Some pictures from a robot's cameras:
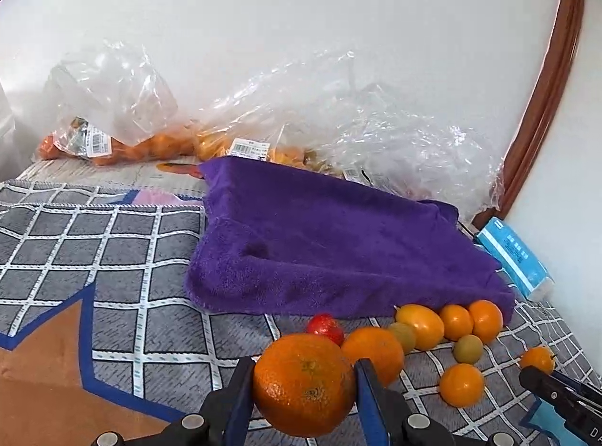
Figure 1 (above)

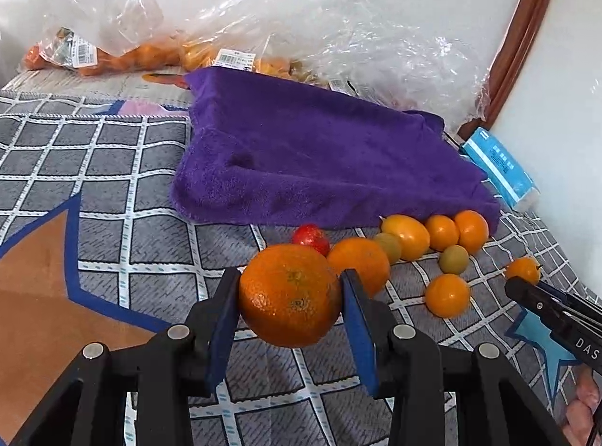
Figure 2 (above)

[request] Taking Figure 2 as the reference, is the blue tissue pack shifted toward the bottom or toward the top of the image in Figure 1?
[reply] Toward the bottom
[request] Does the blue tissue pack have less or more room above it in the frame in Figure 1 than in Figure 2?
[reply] More
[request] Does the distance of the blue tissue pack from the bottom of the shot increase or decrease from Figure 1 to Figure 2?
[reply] Increase
